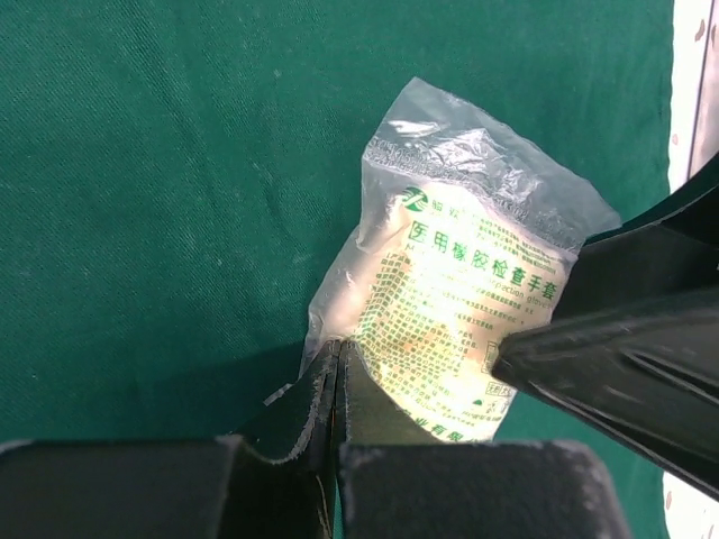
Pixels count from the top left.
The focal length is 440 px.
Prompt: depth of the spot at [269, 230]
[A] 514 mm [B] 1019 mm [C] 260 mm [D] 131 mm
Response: D

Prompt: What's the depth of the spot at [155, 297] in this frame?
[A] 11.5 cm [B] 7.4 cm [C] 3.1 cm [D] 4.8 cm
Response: A

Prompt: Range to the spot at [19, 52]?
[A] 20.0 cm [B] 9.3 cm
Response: B

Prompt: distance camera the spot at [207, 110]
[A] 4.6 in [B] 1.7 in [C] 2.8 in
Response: A

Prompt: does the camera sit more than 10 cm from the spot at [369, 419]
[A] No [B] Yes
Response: A

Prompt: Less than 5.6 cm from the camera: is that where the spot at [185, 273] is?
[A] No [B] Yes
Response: A

